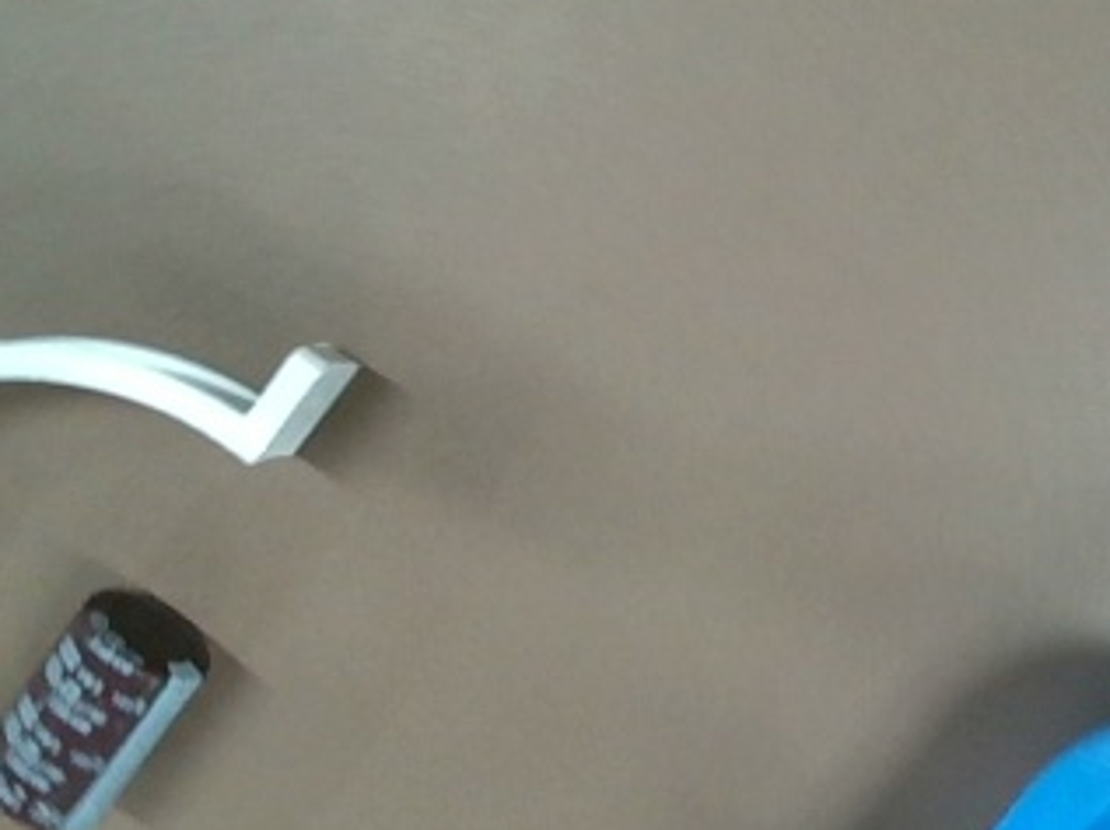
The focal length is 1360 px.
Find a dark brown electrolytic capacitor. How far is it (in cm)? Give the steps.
Pixel: (92, 716)
Edge pixels: (14, 817), (169, 610)
Apparent size = √((169 − 14)² + (817 − 610)²) = 259 px
True size ≈ 5.2 cm
Distance from the camera = focal length × true size ÷ apparent size = 1360 × 5.2 ÷ 259 = 27.3 cm
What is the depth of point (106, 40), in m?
0.28
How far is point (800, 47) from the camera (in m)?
0.27
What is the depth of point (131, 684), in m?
0.28
